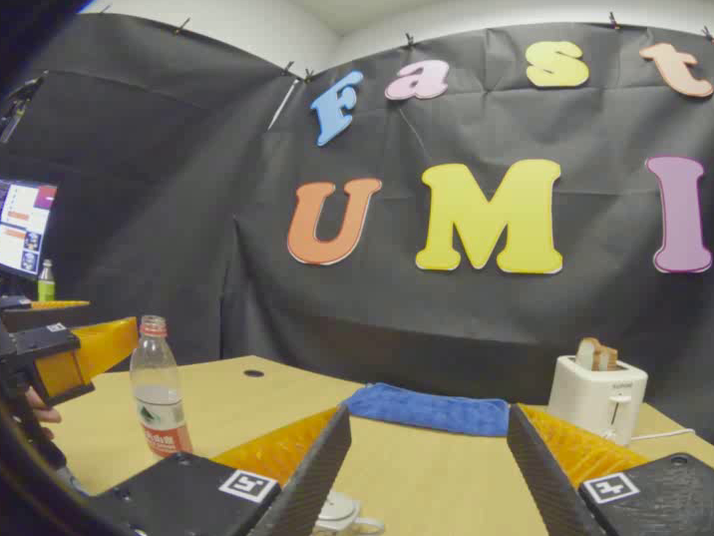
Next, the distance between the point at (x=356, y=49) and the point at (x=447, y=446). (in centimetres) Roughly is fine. Approximately 238 centimetres.
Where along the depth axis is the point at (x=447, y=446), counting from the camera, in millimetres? About 436 millimetres from the camera.
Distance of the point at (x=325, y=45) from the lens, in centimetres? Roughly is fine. Approximately 168 centimetres.
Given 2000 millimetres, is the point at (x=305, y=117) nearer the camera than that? Yes
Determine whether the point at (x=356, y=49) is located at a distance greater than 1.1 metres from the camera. Yes
